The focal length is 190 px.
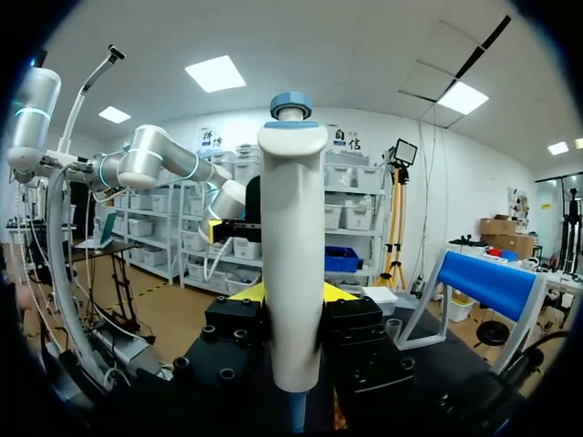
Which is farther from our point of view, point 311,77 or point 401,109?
point 401,109

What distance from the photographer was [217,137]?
260.5 cm

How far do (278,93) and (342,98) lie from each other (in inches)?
33.45

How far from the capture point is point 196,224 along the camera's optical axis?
2.519 metres

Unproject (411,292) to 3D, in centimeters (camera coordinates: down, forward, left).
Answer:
(113.6, 219.9, -164.8)

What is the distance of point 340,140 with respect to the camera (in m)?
2.401

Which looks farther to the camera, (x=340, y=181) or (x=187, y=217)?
(x=187, y=217)

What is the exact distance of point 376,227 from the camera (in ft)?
6.913

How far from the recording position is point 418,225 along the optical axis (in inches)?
88.13

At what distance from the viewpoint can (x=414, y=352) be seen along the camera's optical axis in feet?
1.028

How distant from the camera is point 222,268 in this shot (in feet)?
7.307

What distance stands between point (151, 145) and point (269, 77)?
6.647ft

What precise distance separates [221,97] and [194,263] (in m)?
2.329

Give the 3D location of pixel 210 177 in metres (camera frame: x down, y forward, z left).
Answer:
(-0.147, 0.725, 0.346)

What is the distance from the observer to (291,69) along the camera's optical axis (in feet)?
5.561

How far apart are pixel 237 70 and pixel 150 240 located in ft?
8.157
